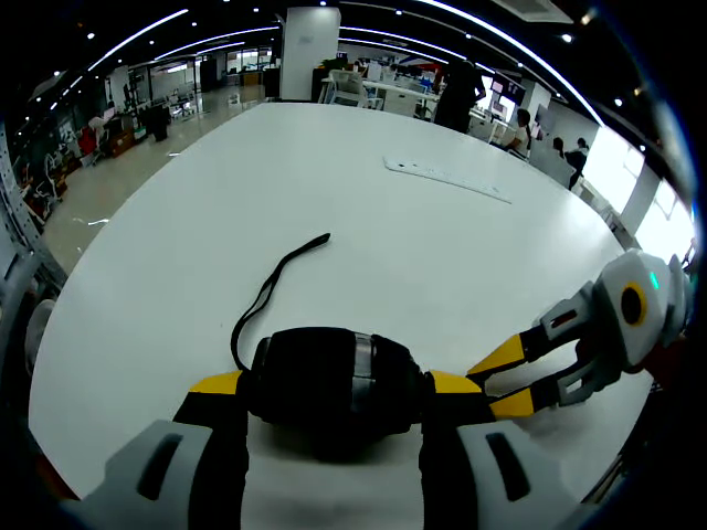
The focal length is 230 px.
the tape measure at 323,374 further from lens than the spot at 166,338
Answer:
no
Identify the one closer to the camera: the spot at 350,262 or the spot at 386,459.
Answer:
the spot at 386,459
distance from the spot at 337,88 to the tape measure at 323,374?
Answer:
~310.3 centimeters
